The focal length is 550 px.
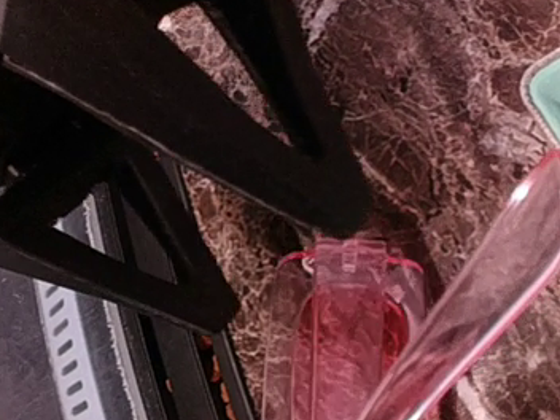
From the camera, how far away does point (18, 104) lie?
0.117m

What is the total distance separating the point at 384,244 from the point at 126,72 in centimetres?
10.4

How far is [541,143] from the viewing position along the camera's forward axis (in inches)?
5.47

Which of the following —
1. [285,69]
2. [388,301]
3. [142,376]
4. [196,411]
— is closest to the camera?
[285,69]

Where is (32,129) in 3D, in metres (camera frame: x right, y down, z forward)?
(-0.066, -0.022, 0.136)

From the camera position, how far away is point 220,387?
0.669ft

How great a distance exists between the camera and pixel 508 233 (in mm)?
59

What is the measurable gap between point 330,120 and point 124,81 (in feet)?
0.141

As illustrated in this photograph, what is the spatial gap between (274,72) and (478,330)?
0.071 m

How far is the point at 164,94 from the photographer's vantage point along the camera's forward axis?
0.291ft

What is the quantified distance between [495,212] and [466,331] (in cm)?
9.3

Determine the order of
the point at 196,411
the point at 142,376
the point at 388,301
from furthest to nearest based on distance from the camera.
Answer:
1. the point at 142,376
2. the point at 196,411
3. the point at 388,301

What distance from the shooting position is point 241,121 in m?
0.098

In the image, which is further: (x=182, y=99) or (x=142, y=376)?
(x=142, y=376)

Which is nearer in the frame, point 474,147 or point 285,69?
point 285,69

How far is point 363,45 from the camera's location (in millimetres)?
179

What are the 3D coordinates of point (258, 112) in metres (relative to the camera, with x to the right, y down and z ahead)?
(-0.008, -0.037, 0.203)

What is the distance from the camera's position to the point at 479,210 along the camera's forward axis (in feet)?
0.486

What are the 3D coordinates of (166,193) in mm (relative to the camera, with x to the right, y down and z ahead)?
(-34, -5, 162)

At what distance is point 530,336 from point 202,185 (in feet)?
0.444

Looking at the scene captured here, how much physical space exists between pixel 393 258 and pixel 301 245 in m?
0.036

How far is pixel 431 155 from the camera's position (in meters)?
0.159

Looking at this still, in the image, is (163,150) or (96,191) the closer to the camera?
(163,150)
